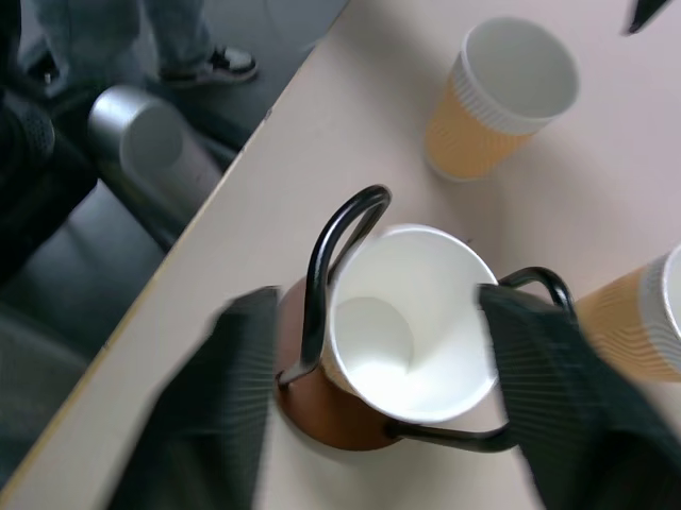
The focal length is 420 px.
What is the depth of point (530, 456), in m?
0.08
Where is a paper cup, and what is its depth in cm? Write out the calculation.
Location: (514, 80)
Endpoints: (458, 56), (525, 141)
Size in pixels = sqrt((525 - 458)**2 + (141 - 56)**2) = 108 px
True size ~ 6.2 cm
Distance from the camera = focal length * true size / size in pixels = 420 * 6.2 / 108 = 24.1 cm
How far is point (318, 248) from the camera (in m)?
0.14
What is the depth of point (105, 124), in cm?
37.3
